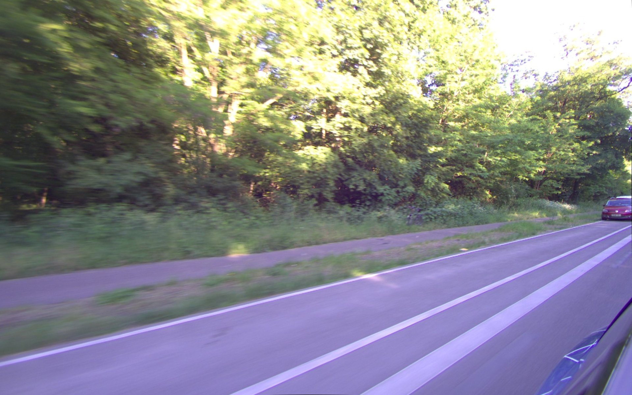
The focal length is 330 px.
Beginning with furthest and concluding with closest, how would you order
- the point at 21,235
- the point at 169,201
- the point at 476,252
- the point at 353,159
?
the point at 353,159 → the point at 169,201 → the point at 476,252 → the point at 21,235

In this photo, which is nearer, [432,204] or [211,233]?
[211,233]

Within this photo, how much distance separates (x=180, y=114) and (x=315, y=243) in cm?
578

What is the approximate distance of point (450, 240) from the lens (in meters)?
11.8

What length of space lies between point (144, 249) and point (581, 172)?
46.9m

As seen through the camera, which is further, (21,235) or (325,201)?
(325,201)

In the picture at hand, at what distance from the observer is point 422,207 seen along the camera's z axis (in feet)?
58.0

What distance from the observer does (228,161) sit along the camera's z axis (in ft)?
40.0

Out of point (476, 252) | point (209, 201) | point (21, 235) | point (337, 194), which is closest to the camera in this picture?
point (21, 235)

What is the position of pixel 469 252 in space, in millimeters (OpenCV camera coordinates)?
(4235, 1522, 8774)

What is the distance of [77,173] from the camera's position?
8.19 meters

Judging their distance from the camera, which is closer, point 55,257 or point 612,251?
point 55,257

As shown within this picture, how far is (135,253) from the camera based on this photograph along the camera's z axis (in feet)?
24.2

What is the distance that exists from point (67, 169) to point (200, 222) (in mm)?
3453

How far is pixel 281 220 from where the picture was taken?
10933 mm

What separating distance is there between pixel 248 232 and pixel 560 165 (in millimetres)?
36432

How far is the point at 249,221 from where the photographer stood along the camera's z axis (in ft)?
34.3

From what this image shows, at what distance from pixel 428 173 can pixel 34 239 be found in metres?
15.7

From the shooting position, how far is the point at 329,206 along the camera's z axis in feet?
47.3

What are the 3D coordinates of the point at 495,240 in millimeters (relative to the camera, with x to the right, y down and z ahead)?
(6527, 1600, 11610)

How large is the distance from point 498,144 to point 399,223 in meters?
12.4

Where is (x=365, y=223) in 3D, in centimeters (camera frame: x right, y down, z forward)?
(219, 116, 1331)

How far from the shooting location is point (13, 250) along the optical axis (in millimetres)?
6464
